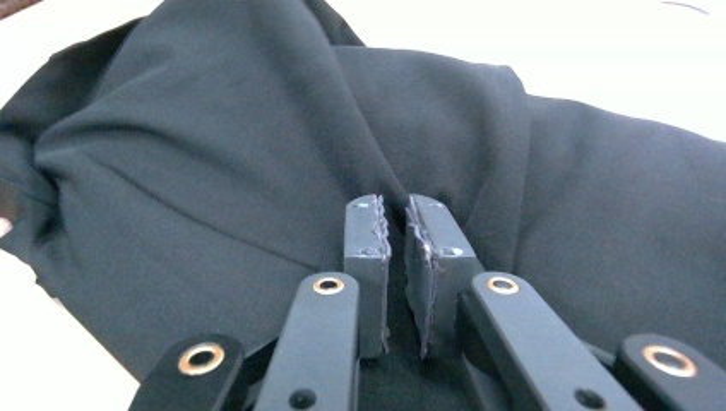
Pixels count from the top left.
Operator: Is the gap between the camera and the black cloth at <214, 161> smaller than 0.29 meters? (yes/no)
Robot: yes
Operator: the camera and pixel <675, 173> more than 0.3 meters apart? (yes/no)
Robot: no
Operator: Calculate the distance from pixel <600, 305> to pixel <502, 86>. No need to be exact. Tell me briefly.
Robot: They're about 0.08 meters apart.
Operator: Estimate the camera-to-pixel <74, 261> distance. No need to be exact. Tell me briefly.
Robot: 0.12 meters.
